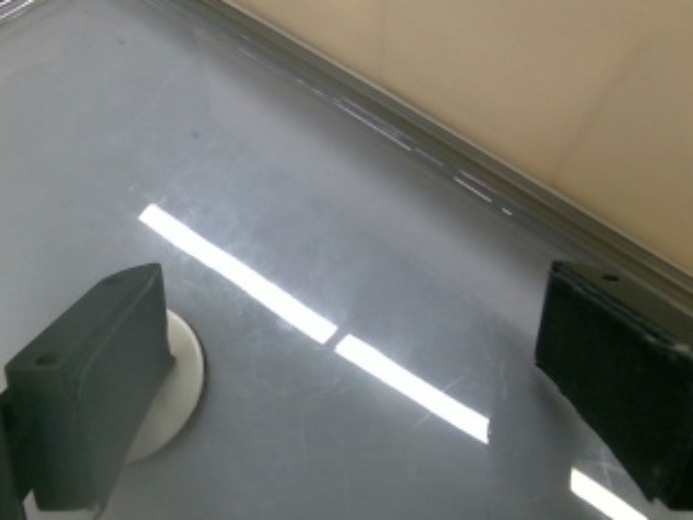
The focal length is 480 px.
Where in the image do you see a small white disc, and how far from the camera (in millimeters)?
(178, 379), 102 millimeters

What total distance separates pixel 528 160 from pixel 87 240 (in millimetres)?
116

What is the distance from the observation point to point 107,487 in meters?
0.063

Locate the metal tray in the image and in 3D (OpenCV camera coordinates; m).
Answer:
[63,162], at (-0.083, -0.028, 0.134)

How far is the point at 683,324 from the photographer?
0.070 meters

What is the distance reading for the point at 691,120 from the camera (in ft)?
0.305

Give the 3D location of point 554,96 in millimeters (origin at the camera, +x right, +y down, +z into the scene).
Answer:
(45, -36, 108)

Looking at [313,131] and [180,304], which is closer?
[180,304]

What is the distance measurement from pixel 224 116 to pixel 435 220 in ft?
0.231

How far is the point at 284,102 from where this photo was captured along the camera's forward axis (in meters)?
0.147

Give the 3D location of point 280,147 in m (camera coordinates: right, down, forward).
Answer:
(-0.019, -0.033, 0.138)

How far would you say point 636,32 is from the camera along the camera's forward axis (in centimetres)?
8.9

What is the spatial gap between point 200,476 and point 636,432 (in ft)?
0.254

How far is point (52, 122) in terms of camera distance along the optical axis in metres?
0.141

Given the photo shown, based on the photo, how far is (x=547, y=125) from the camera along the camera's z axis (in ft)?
0.377

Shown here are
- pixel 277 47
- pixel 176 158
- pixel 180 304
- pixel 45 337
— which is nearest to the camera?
pixel 45 337

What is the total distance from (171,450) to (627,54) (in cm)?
11.8

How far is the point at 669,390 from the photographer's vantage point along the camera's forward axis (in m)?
0.066

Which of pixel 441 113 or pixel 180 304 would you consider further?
pixel 441 113
